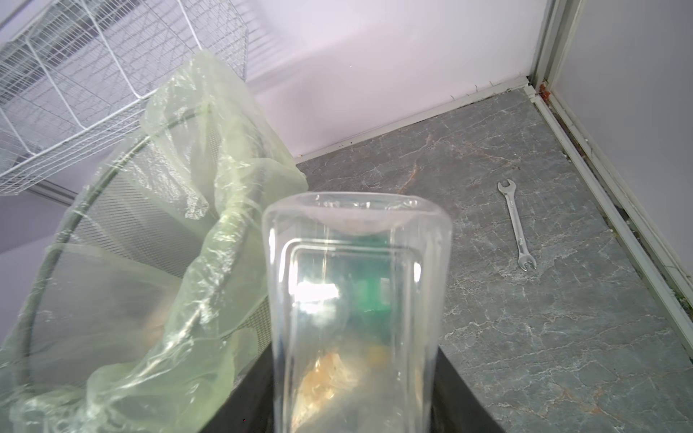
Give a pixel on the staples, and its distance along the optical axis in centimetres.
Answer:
No staples in this image.
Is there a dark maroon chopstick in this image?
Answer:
No.
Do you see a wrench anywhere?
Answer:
Yes.
